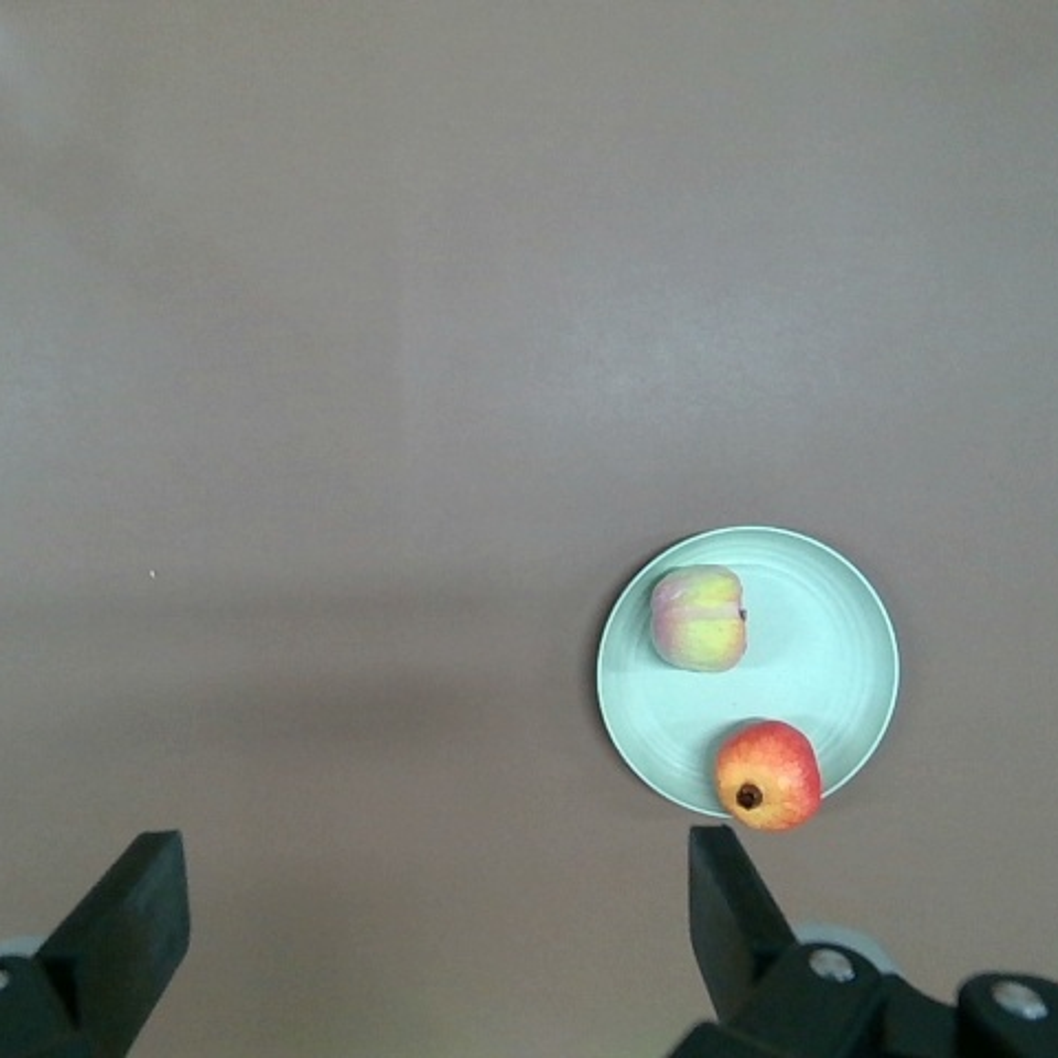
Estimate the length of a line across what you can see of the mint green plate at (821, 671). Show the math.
True size ≈ 22.2 cm
Opposite edges: (601, 699), (894, 635)
Apparent size = sqrt((894 - 601)^2 + (699 - 635)^2) = 300 px
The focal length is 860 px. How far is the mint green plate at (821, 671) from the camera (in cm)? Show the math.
Depth = focal length * true size / apparent size = 860 * 22.2 / 300 = 63.6 cm
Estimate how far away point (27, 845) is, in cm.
70.9
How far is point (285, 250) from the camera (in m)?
0.647
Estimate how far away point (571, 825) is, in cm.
67.9
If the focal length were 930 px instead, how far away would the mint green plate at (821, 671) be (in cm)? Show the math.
Depth = focal length * true size / apparent size = 930 * 22.2 / 300 = 68.8 cm
